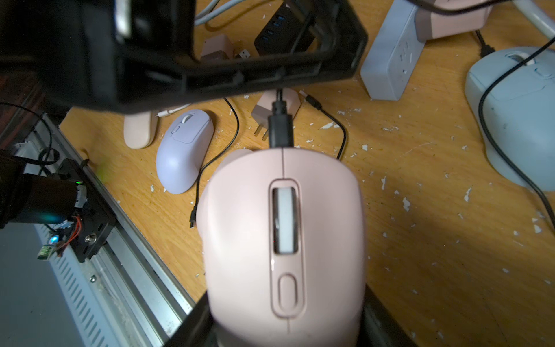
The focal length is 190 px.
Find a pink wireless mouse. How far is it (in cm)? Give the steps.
Pixel: (280, 216)
Endpoints: (203, 247), (364, 247)
Size in pixels = 364 - 203 = 161 px
True size ≈ 5.4 cm
Depth = focal length × true size / size in pixels = 190 × 5.4 / 161 = 6.4 cm
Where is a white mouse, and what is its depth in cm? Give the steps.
Pixel: (186, 141)
Endpoints: (167, 190), (197, 109)
Size in pixels = √((197 - 167)² + (190 - 109)²) = 86 px
True size ≈ 10.7 cm
Depth = focal length × true size / size in pixels = 190 × 10.7 / 86 = 23.6 cm
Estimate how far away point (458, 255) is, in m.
0.151
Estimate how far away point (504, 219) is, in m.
0.148
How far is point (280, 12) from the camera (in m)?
0.243
